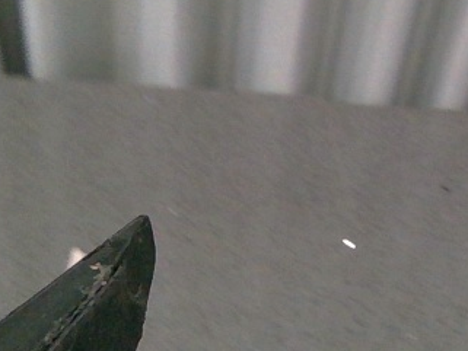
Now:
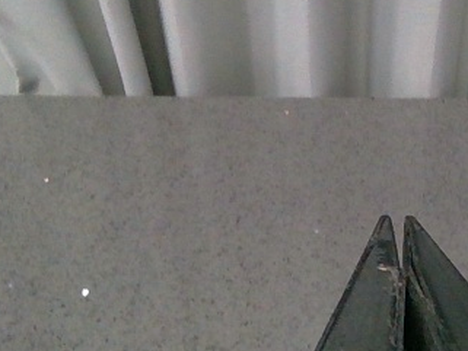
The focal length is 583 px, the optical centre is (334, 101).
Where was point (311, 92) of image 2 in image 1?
[173, 81]
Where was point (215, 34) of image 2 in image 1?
[77, 17]
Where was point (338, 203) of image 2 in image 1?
[195, 185]
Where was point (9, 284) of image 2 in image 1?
out of view
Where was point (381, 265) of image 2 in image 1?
on the gripper
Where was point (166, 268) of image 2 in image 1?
[13, 245]
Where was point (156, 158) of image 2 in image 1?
[6, 137]
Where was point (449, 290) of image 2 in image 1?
on the gripper
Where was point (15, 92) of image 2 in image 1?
out of view
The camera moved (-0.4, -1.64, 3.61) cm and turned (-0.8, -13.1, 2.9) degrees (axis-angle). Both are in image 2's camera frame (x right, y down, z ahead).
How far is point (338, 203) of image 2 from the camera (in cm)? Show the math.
Same point in image 1: (195, 185)
Lens distortion: small
With the camera's turn undone = (195, 185) rotated by (0.8, 13.1, -2.9) degrees = (335, 178)
Shift in y = 178 - 203 = -25 px
Pixels from centre = 178 - 101 = 77 px
Depth = (focal length * move down - pixels from centre * move ahead) / shift = (583 * (-1.64) - 77 * 3.61) / (-25) = (-956.12 - 277.97) / (-25) = -1234.09 / (-25) = 49.4 cm
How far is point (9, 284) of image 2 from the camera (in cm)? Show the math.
Same point in image 1: out of view, so can't triangulate
Estimated depth ~ 42.8 cm
